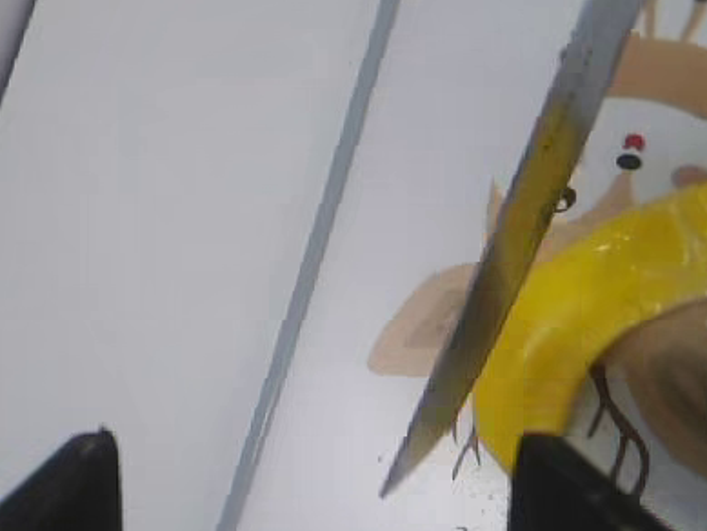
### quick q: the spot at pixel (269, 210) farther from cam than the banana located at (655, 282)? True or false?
true

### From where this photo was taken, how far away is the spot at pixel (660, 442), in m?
Approximately 0.307 m.

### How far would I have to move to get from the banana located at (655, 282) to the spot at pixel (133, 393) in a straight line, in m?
Approximately 0.213 m.

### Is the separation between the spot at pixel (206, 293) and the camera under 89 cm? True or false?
true

